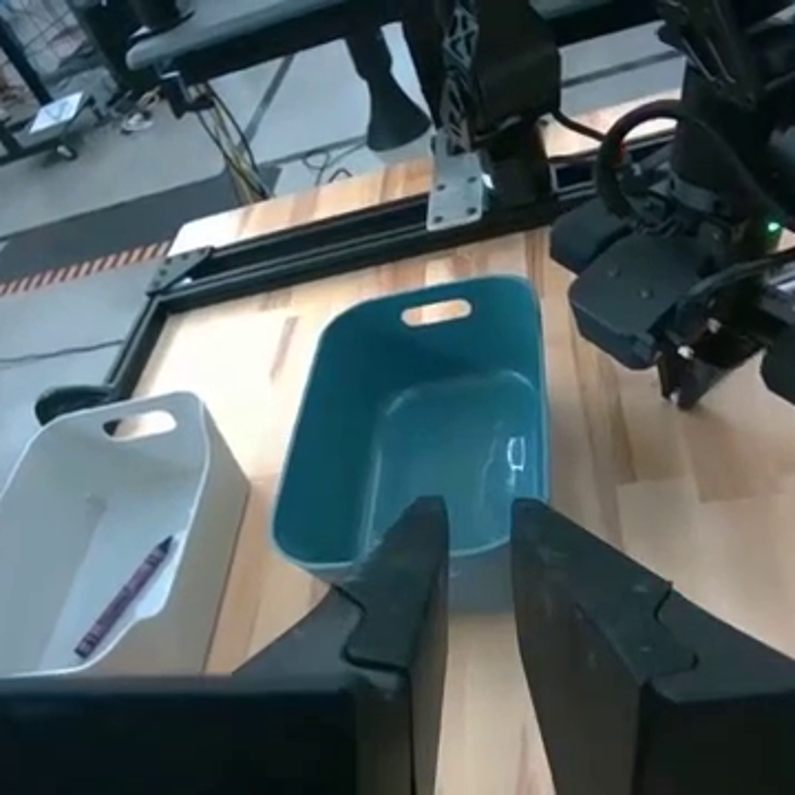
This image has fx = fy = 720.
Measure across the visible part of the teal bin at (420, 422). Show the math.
Real size: about 15.2 cm
Edge pixels: (304, 403), (546, 455)
Size in pixels = sqrt((546 - 304)^2 + (455 - 403)^2) = 248 px
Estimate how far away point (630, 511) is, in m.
0.402
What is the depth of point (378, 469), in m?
0.475
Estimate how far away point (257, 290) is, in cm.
68.9
